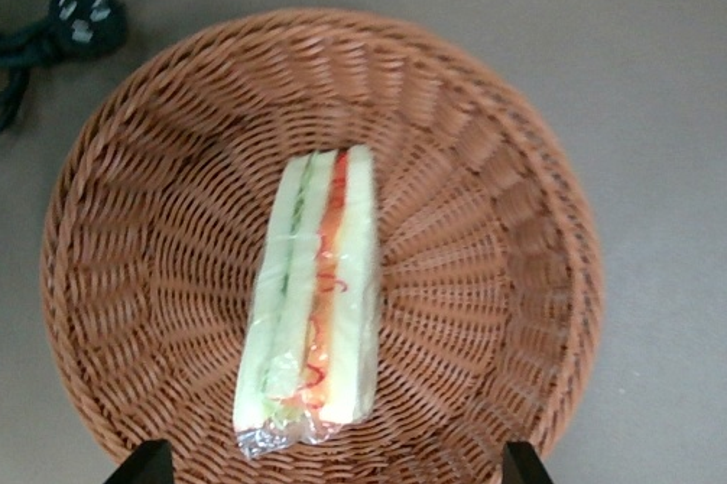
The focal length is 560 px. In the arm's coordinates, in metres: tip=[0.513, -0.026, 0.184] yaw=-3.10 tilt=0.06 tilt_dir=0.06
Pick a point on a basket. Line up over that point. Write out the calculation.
Basket: at (496, 278)
Going straight down, the gripper lands at: (369, 347)
Gap right in the image ≈ 0.069 m
Gap up in the image ≈ 0.021 m
Image right, in the arm's axes = (cos(yaw), sin(yaw)) = (cos(-3.10), sin(-3.10)) = (-0.999, -0.042)
Image up, in the arm's axes = (-sin(yaw), cos(yaw)) = (0.042, -0.999)
Move = gap right × image right + gap up × image up = 0.069 × (-0.999, -0.042) + 0.021 × (0.042, -0.999) = (-0.068, -0.024) m
Target = tip + move = (0.513, -0.026) + (-0.068, -0.024) = (0.445, -0.050) m
Length of the move = √((-0.068)² + (-0.024)²) = 0.072 m
Already lined up (within 0.02 m)? 0.072 ≥ 0.02, so no
